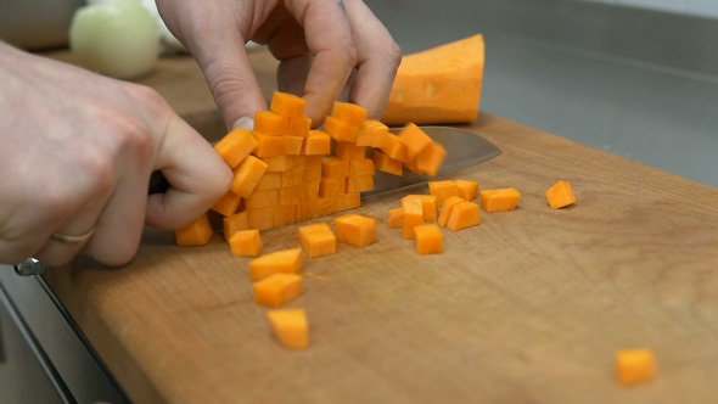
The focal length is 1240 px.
| the orange carrot piece located at 438,85 width (real) | 0.05 meters |
| the diced carrot cube located at 276,263 max extent | 0.03 meters |
| more distant of the diced carrot cube located at 276,263 / the orange carrot piece located at 438,85 | the orange carrot piece |
| 3D distance between the diced carrot cube located at 276,263 and the kitchen knife located at 386,183 | 0.13 meters |
